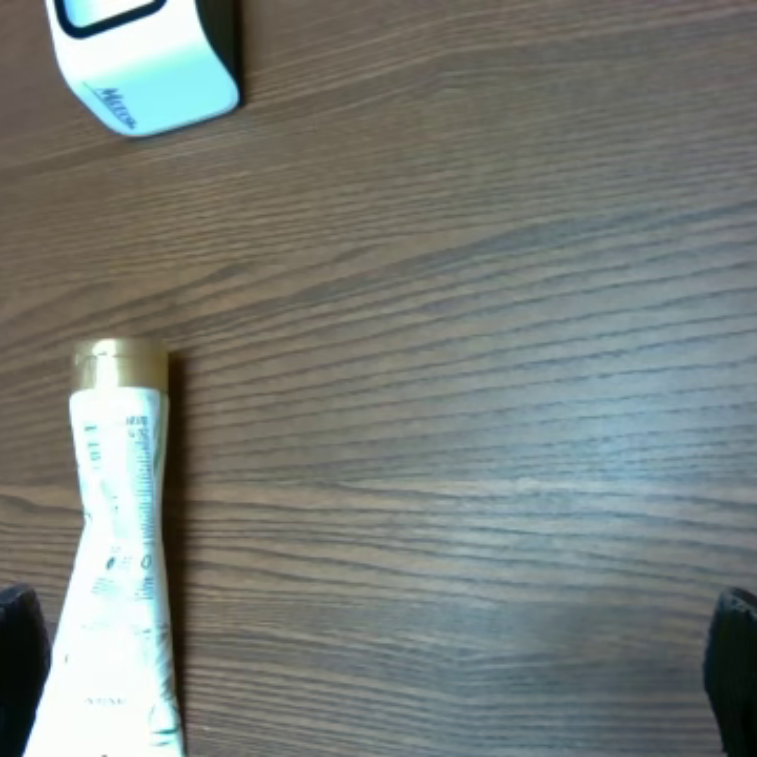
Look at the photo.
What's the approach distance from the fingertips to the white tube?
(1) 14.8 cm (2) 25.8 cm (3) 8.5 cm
(1)
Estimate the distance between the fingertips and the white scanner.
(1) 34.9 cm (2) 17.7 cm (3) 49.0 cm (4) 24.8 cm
(1)
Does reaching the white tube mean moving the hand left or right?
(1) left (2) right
(1)
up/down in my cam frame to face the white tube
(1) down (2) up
(1)
